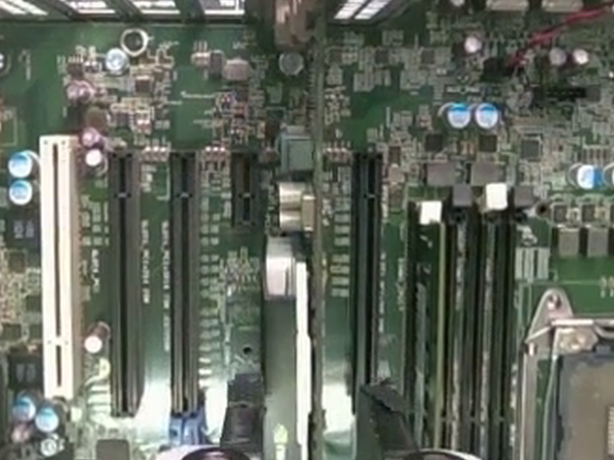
range to the spot at pixel 338,4:
8.0 inches
measured depth of the spot at pixel 243,199:
9.8 inches
the spot at pixel 203,273–the spot at pixel 83,61 distance:
3.2 inches
the spot at pixel 496,389 distance to camera:
10.5 inches
the spot at pixel 49,440 z distance from camera:
10.1 inches
depth of the spot at pixel 338,139:
9.9 inches
